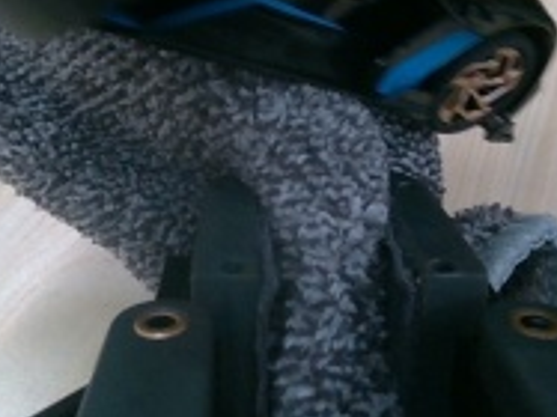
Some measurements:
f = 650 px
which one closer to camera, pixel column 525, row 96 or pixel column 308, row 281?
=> Pixel column 308, row 281 is closer.
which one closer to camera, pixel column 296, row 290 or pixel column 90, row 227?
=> Pixel column 296, row 290 is closer.
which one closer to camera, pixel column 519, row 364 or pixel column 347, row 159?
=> Pixel column 519, row 364 is closer.
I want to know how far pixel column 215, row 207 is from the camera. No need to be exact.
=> Its depth is about 91 millimetres.
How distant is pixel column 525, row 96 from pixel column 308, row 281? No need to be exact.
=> My estimate is 57 millimetres.
